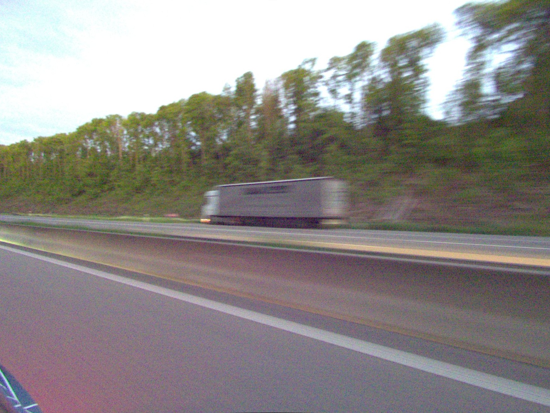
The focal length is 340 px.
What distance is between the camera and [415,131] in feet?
170

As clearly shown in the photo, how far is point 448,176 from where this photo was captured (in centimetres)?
4432

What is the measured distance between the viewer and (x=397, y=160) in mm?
50842

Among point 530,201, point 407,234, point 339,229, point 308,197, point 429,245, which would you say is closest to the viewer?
point 429,245

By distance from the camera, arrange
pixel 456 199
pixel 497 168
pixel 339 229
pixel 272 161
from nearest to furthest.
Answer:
pixel 339 229 < pixel 456 199 < pixel 497 168 < pixel 272 161

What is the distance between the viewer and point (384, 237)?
2044 cm

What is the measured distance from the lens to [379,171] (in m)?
46.4

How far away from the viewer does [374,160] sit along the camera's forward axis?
183 ft

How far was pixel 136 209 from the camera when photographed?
3076 inches

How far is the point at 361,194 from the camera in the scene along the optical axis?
42.3 meters

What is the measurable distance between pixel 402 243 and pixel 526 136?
37447 mm

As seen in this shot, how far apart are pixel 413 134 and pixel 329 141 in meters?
15.9

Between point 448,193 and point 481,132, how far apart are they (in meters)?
19.6

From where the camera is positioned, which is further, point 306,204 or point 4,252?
point 306,204

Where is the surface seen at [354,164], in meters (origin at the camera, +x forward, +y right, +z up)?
(56.76, 13.16, 6.77)

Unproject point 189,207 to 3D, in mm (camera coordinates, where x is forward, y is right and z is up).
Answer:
(67036, -16585, -112)

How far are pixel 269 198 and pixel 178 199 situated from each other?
1963 inches

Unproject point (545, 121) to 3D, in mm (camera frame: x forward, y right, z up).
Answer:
(49578, 39079, 11941)

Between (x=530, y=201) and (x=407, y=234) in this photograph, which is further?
(x=530, y=201)

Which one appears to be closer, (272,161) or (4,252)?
(4,252)

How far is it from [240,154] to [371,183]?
97.9 ft

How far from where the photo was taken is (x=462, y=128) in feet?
165

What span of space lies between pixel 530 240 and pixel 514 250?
20.5 ft
